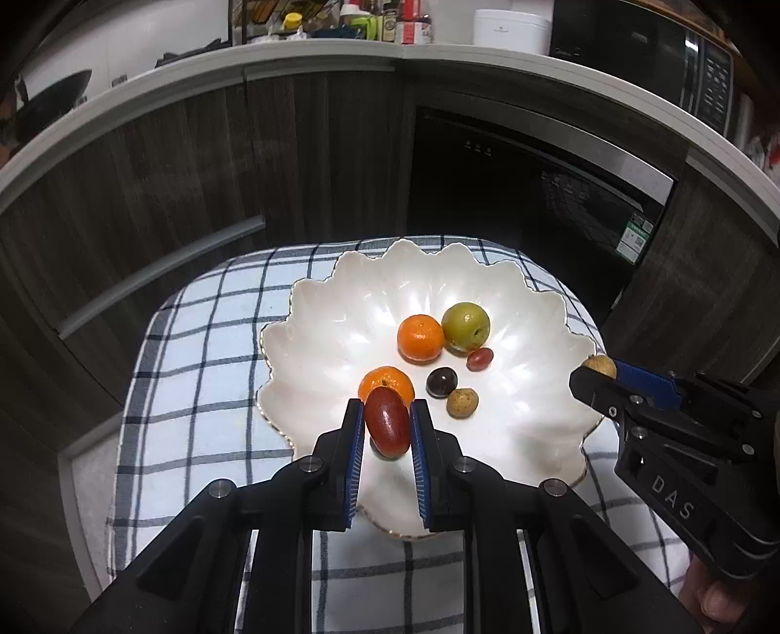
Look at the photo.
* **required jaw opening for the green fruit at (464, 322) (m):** 0.045
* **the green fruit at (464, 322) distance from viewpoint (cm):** 26.9
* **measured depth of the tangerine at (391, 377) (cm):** 23.1
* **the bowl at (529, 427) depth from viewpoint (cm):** 23.3
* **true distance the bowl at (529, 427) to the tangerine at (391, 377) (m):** 0.132
